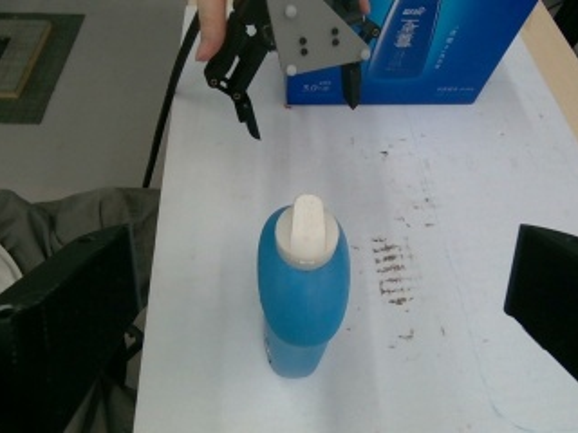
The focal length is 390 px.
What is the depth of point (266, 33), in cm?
28.4
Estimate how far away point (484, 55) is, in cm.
44.4
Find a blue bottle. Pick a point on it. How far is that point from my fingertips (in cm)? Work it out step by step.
Where the fingertips would meet: at (315, 239), depth: about 11.2 cm
Blue bottle: at (302, 240), depth: about 19.4 cm
Forward = object depth - fingertip depth = 19.4 - 11.2 = 8.2 cm
Right of the fingertips: about 0.0 cm
Down from the fingertips: about 0.6 cm
Distance = sqrt(forward^2 + right^2 + down^2) = sqrt(8.2^2 + 0.0^2 + 0.6^2) = 8.2 cm
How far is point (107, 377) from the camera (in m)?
0.477
